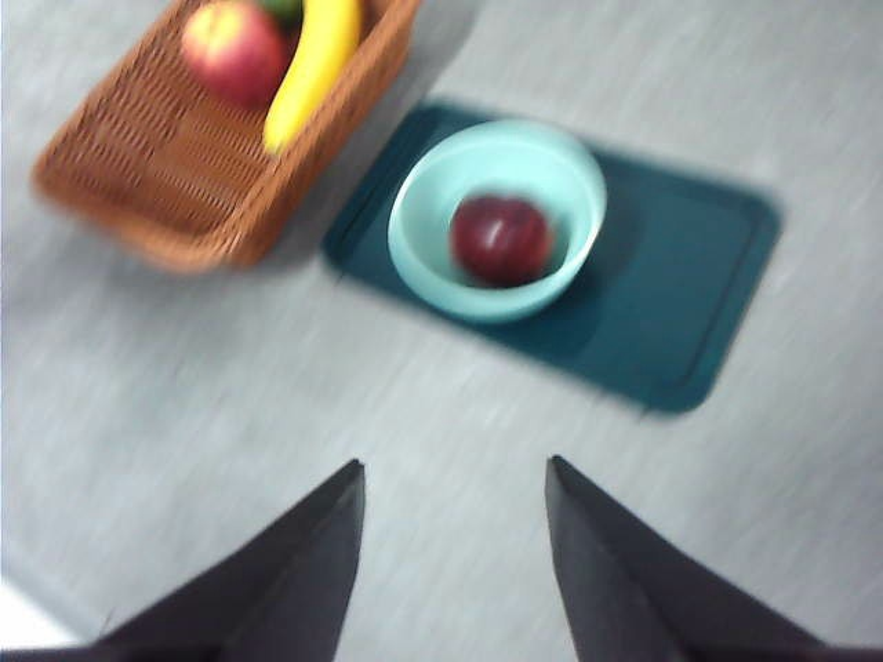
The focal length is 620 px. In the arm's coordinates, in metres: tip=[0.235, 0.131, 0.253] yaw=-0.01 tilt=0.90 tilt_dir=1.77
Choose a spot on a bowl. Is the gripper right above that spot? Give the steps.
Bowl: pixel (415, 235)
Spot straight below the gripper: (560, 597)
Offset right in the picture ~ -0.069 m
Offset up in the picture ~ 0.201 m
Picture right, in the arm's axes = (cos(yaw), sin(yaw)) = (cos(-0.01), sin(-0.01)) = (1.000, -0.010)
Picture up, in the arm's axes = (-sin(yaw), cos(yaw)) = (0.010, 1.000)
Move = offset right * picture right + offset up * picture up = -0.069 * (1.000, -0.010) + 0.201 * (0.010, 1.000) = (-0.067, 0.202) m
New position = tip + move = (0.235, 0.131) + (-0.067, 0.202) = (0.168, 0.333) m
Distance to move = sqrt((-0.067)**2 + 0.202**2) = 0.213 m
Lined up (within 0.02 m)? 0.213 >= 0.02, so no
